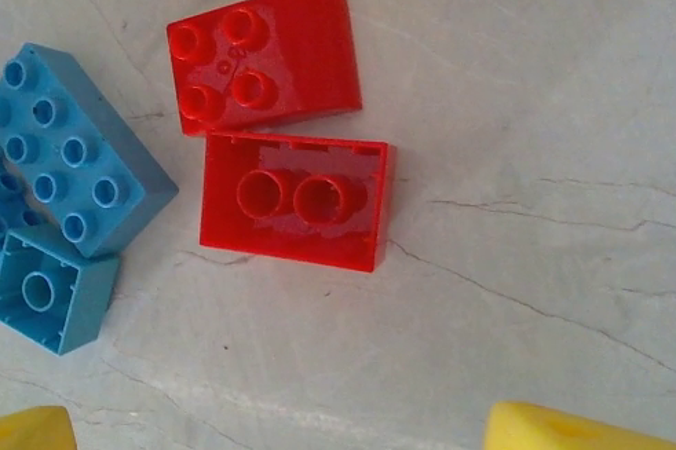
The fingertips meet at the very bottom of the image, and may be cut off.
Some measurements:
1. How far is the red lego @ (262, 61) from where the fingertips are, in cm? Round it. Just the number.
9
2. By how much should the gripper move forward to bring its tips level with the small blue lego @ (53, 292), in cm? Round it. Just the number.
8
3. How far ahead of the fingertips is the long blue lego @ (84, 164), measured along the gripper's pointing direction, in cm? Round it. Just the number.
8
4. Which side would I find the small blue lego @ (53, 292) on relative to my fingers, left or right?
left
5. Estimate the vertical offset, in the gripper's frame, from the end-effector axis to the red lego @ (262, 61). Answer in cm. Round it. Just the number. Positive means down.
-5
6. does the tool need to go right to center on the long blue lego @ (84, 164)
no
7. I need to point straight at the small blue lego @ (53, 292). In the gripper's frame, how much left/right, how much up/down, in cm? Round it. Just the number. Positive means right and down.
-7, 2
